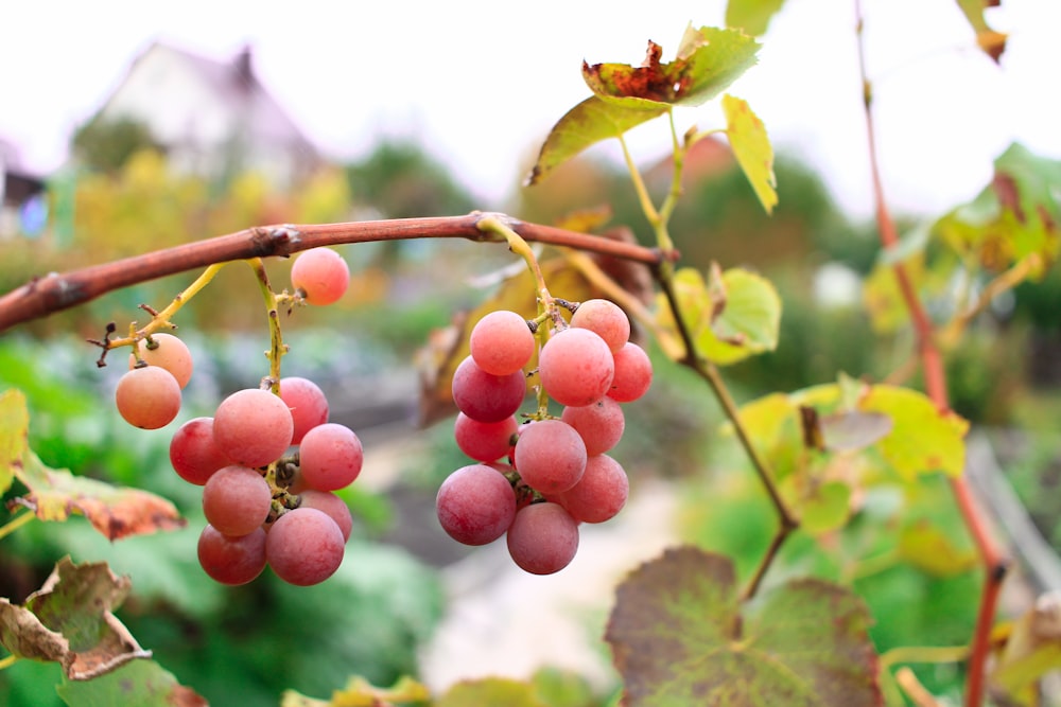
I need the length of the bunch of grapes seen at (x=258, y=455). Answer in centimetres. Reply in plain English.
Probably 7.5 centimeters.

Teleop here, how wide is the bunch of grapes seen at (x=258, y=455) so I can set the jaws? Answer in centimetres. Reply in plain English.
That'd be about 4.2 centimeters.

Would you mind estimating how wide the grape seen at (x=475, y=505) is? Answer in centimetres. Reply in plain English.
About 1.9 centimeters across.

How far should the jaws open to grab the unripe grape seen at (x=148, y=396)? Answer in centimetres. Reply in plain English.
Somewhere near 1.5 centimeters.

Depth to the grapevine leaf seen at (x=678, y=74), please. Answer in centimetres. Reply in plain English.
That's 24.6 centimeters.

